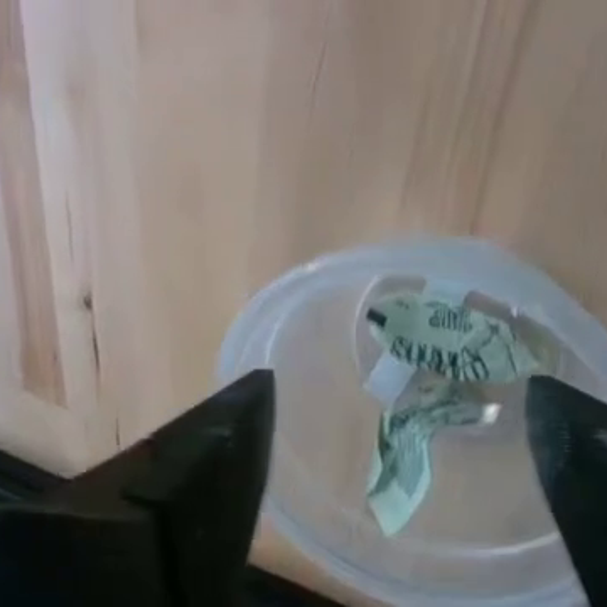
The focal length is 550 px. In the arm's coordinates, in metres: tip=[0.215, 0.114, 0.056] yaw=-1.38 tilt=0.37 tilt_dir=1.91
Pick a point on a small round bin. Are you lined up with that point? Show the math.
Small round bin: at (432, 413)
Going straight down, the gripper lands at: (447, 337)
Gap right in the image ≈ -0.004 m
Gap up in the image ≈ -0.027 m
Image right, in the arm's axes = (cos(yaw), sin(yaw)) = (cos(-1.38), sin(-1.38)) = (0.190, -0.982)
Image up, in the arm's axes = (-sin(yaw), cos(yaw)) = (0.982, 0.190)
Move = gap right × image right + gap up × image up = -0.004 × (0.190, -0.982) + (-0.027) × (0.982, 0.190) = (-0.027, -0.001) m
Goal = tip + move = (0.215, 0.114) + (-0.027, -0.001) = (0.188, 0.113) m
Distance to move = √((-0.027)² + (-0.001)²) = 0.027 m
Lined up (within 0.02 m)? 0.027 ≥ 0.02, so no
